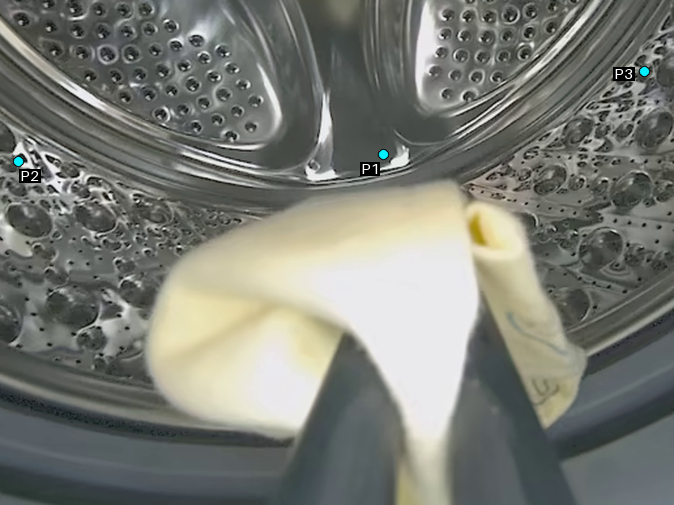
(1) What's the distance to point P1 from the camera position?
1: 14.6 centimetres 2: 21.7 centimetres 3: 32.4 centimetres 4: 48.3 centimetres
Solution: 4: 48.3 centimetres
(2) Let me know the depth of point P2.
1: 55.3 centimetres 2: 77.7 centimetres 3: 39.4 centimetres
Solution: 3: 39.4 centimetres
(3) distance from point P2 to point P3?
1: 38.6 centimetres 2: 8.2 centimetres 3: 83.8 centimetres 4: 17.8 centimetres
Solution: 1: 38.6 centimetres
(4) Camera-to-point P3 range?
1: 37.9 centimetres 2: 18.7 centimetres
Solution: 1: 37.9 centimetres
